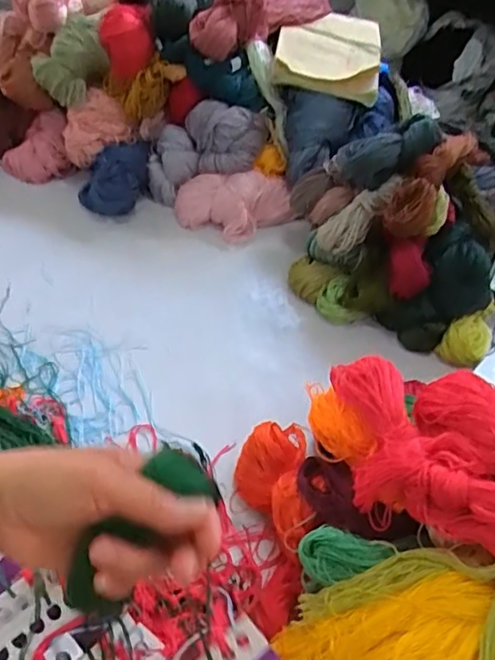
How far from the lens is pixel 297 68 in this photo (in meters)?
0.821

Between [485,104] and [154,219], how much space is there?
1896 mm

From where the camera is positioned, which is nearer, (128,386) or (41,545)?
(41,545)

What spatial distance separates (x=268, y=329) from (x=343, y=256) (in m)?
0.132

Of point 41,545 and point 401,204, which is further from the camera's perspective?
point 401,204

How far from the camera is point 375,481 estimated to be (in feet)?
1.418

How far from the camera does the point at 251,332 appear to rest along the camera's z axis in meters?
0.723

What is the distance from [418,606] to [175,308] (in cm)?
45.8

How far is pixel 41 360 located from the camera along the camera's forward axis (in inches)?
26.63

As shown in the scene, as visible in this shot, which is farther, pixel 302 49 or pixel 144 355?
pixel 302 49

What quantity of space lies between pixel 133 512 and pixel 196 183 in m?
0.650

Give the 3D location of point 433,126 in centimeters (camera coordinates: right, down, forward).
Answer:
(21.6, -23.5, 71.0)

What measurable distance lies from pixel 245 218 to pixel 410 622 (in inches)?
22.70

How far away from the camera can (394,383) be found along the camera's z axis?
489 millimetres

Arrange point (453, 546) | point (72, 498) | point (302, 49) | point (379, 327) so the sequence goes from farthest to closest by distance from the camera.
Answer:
point (302, 49) → point (379, 327) → point (453, 546) → point (72, 498)

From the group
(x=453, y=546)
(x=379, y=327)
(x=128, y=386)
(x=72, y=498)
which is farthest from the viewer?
(x=379, y=327)

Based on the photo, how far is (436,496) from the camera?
0.401 m

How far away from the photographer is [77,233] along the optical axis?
84.4 centimetres

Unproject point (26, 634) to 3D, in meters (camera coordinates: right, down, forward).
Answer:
(-0.150, 0.207, 0.385)

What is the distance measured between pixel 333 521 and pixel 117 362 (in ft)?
1.076

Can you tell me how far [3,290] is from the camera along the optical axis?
29.05 inches

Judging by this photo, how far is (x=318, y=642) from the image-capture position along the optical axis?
432 mm

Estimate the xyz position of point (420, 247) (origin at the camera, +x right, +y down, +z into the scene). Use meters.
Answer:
(0.202, -0.095, 0.703)
